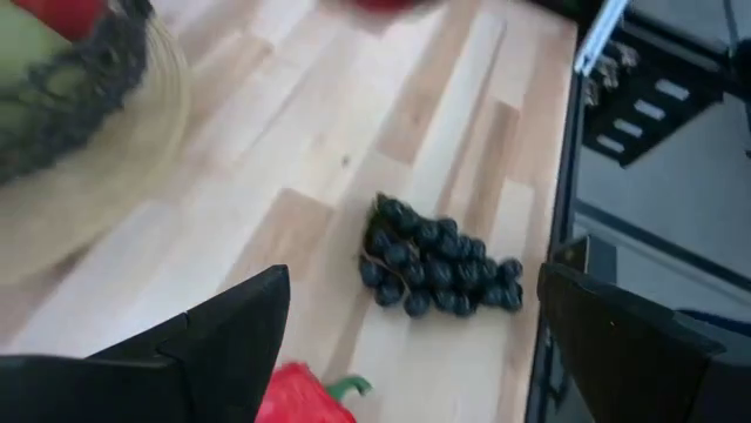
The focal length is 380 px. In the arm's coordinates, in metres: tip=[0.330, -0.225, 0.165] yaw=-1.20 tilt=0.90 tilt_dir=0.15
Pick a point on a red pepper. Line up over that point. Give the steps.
Red pepper: at (298, 401)
Spot straight below the gripper: (328, 367)
Offset right in the image ~ -0.022 m
Offset up in the image ~ -0.026 m
Image right, in the arm's axes = (cos(yaw), sin(yaw)) = (cos(-1.20), sin(-1.20)) = (0.362, -0.932)
Image up, in the arm's axes = (-sin(yaw), cos(yaw)) = (0.932, 0.362)
Move = offset right * image right + offset up * image up = -0.022 * (0.362, -0.932) + (-0.026) * (0.932, 0.362) = (-0.032, 0.011) m
New position = tip + move = (0.330, -0.225) + (-0.032, 0.011) = (0.298, -0.214) m
Length of the move = sqrt((-0.032)**2 + 0.011**2) = 0.034 m
Lined up to begin with (within 0.02 m)? 0.034 >= 0.02, so no
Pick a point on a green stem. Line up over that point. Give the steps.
Green stem: at (337, 389)
Spot straight below the gripper: (328, 367)
Offset right in the image ~ 0.001 m
Offset up in the image ~ -0.017 m
Image right, in the arm's axes = (cos(yaw), sin(yaw)) = (cos(-1.20), sin(-1.20)) = (0.362, -0.932)
Image up, in the arm's axes = (-sin(yaw), cos(yaw)) = (0.932, 0.362)
Move = offset right * image right + offset up * image up = 0.001 * (0.362, -0.932) + (-0.017) * (0.932, 0.362) = (-0.015, -0.007) m
New position = tip + move = (0.330, -0.225) + (-0.015, -0.007) = (0.315, -0.232) m
Length of the move = sqrt((-0.015)**2 + (-0.007)**2) = 0.017 m
Lined up to begin with (within 0.02 m)? 0.017 < 0.02, so yes
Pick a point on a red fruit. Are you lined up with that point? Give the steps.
Red fruit: at (79, 17)
Spot straight below the gripper: (328, 367)
Offset right in the image ~ -0.211 m
Offset up in the image ~ 0.235 m
Image right, in the arm's axes = (cos(yaw), sin(yaw)) = (cos(-1.20), sin(-1.20)) = (0.362, -0.932)
Image up, in the arm's axes = (-sin(yaw), cos(yaw)) = (0.932, 0.362)
Move = offset right * image right + offset up * image up = -0.211 * (0.362, -0.932) + 0.235 * (0.932, 0.362) = (0.143, 0.282) m
New position = tip + move = (0.330, -0.225) + (0.143, 0.282) = (0.473, 0.057) m
Length of the move = sqrt(0.143**2 + 0.282**2) = 0.316 m
Lined up (within 0.02 m)? 0.316 >= 0.02, so no
